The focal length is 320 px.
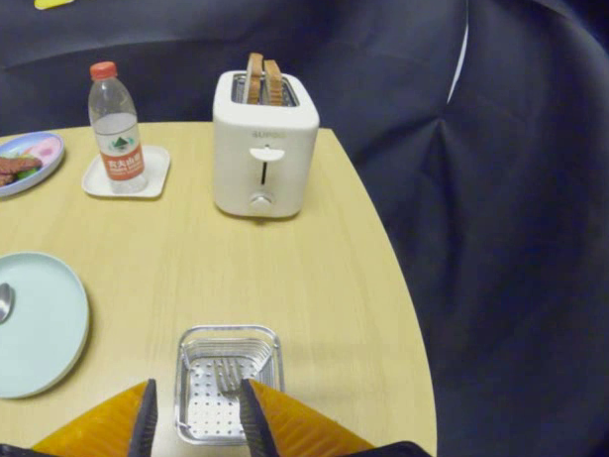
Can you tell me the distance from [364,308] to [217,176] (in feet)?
0.863

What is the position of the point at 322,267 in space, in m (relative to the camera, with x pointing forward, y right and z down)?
(0.406, 0.024, 0.055)

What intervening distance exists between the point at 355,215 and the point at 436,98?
560 millimetres

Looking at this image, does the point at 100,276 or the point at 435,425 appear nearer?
the point at 435,425

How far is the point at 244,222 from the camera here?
0.435 meters

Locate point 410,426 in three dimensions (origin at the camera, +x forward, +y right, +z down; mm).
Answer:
(269, 140, 234)

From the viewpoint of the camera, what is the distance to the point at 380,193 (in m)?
0.953

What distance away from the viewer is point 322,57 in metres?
0.676

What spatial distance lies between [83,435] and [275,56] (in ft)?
2.639

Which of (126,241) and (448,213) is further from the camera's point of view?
(448,213)

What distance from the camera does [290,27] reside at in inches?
23.84

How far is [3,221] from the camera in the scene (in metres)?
0.337

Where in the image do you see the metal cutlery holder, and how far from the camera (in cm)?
(192,410), 23.0 cm

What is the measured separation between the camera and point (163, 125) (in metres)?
0.606

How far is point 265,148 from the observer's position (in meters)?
0.347

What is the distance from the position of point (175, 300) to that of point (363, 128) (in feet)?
2.323

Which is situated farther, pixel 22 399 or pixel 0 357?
pixel 0 357

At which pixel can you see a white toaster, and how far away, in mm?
[263,147], 347 mm

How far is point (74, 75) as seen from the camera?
0.545 meters

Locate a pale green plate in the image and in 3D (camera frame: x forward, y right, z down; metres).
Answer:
[44,335], at (0.241, -0.273, 0.136)

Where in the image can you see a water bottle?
(118, 130)
